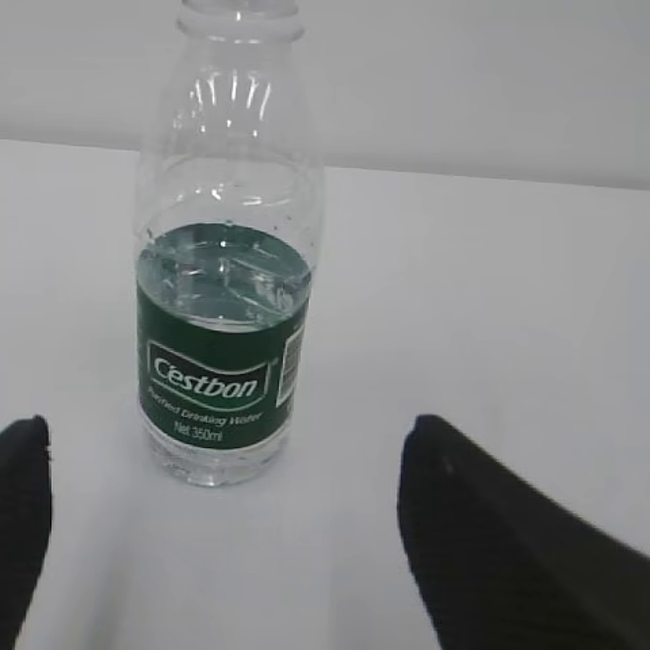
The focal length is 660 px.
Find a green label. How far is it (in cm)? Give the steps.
Pixel: (217, 389)
Edges: (140, 365), (296, 379)
Size in pixels = sqrt((296 - 140)^2 + (379 - 365)^2) = 157 px
True size ≈ 5.4 cm
Distance = focal length * true size / size in pixels = 660 * 5.4 / 157 = 22.7 cm
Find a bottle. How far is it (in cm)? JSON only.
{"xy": [205, 263], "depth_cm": 19.1}
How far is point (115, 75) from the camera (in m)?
0.464
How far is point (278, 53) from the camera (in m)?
0.446
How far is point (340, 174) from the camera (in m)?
0.459
